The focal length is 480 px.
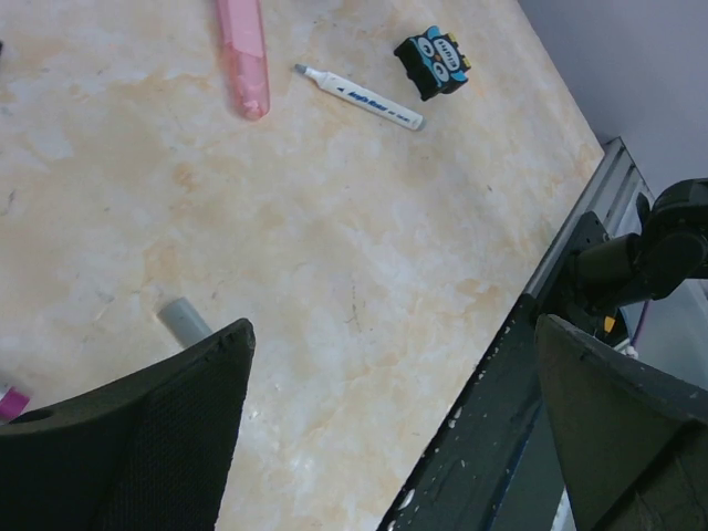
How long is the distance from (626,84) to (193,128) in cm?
58.7

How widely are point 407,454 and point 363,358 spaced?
2.48 inches

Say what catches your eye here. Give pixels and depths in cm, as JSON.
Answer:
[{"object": "loose grey cap", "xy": [184, 321], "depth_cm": 22.2}]

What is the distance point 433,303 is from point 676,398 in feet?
0.833

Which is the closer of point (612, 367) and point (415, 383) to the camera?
point (612, 367)

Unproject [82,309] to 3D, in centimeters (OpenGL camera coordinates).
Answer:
(-11.2, -1.8, -20.8)

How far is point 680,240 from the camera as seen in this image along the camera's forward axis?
0.335m

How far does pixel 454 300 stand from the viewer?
0.345 meters

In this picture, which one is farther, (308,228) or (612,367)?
(308,228)

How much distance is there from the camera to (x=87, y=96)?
0.235 metres

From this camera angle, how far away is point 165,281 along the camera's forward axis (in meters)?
0.231

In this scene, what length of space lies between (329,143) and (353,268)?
86 millimetres

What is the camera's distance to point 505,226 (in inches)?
16.26

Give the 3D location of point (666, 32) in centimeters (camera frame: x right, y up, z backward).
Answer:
(38.2, 28.6, -54.7)

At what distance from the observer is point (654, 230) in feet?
1.169

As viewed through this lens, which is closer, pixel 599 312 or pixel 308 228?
pixel 308 228

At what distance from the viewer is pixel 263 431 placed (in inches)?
9.34

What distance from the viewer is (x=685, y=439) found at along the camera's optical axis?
68 millimetres
